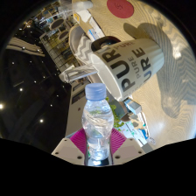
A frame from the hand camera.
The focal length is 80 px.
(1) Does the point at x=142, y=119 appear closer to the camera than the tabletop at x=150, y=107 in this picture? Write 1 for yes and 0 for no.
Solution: 0
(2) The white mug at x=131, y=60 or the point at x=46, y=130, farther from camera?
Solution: The point at x=46, y=130
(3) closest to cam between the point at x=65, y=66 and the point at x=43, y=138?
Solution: The point at x=43, y=138
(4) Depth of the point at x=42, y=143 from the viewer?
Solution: Approx. 5.6 ft
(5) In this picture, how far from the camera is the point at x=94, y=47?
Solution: Approx. 0.4 ft
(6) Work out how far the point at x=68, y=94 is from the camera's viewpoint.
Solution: Approx. 16.5 ft
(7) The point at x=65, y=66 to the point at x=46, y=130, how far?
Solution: Approx. 15.9 ft
